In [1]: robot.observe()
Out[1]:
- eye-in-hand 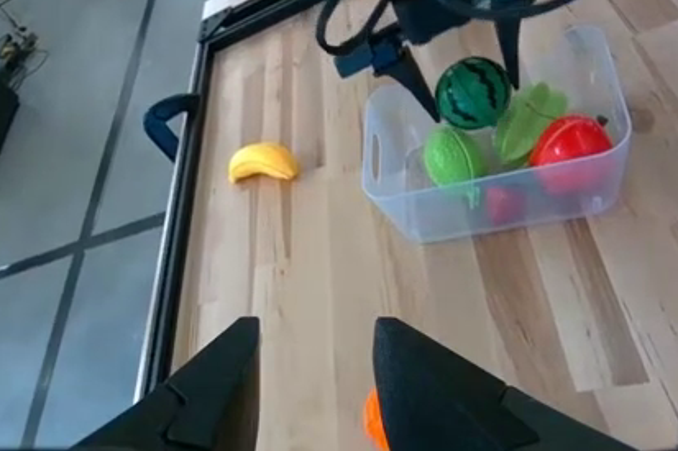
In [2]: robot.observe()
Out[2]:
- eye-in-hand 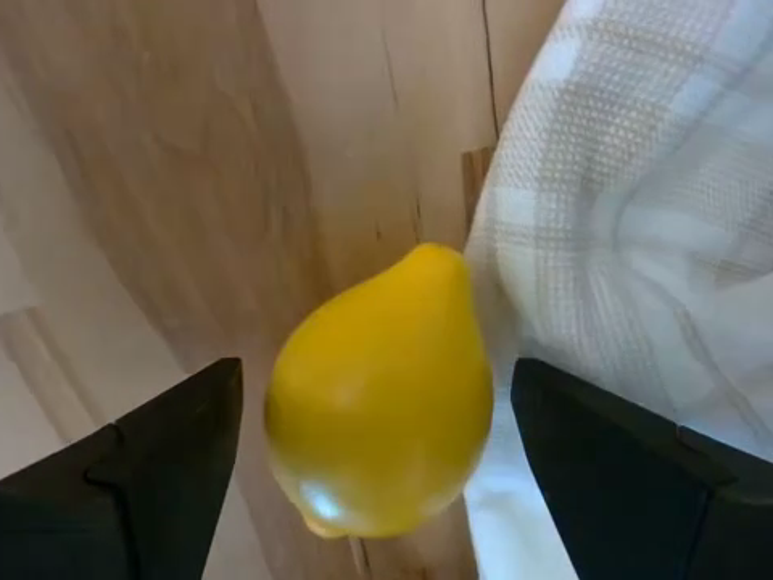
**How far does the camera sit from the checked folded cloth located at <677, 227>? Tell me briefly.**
Roughly 10.8 centimeters.

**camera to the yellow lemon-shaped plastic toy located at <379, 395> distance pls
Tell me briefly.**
About 9.2 centimeters from the camera.

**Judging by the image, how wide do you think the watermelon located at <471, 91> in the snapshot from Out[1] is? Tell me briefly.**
Close to 5.9 centimeters.

